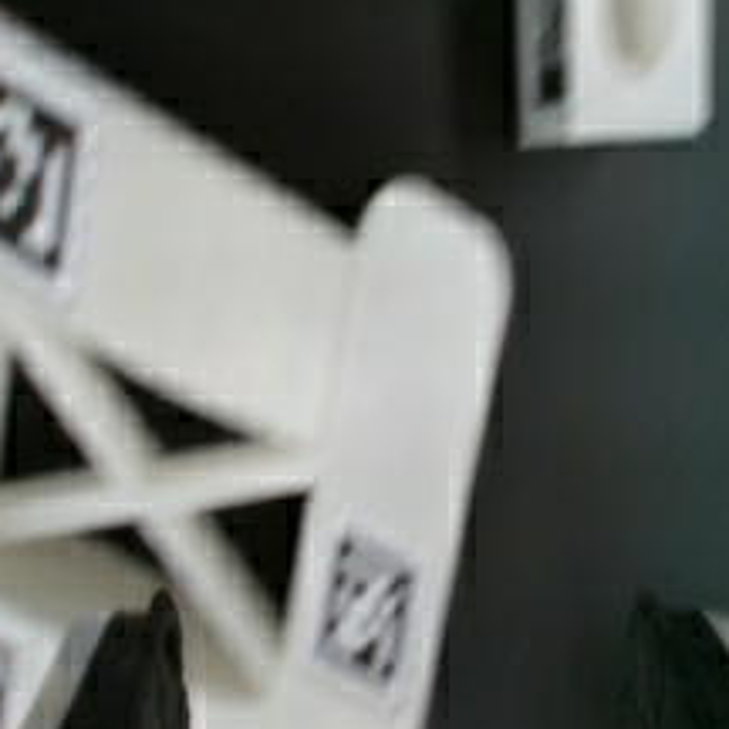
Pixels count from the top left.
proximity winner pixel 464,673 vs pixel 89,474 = Pixel 89,474
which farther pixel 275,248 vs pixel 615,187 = Pixel 615,187
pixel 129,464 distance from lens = 0.13 meters
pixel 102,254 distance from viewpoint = 0.11 meters
